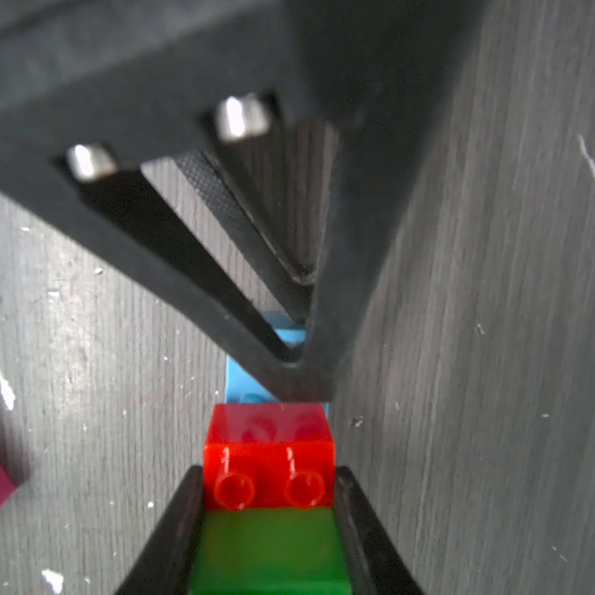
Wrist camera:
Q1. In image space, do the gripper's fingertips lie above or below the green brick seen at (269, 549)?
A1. above

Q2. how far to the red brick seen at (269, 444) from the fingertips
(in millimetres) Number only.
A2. 21

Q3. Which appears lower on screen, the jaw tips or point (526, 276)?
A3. the jaw tips

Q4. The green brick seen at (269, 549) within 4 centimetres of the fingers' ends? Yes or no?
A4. yes

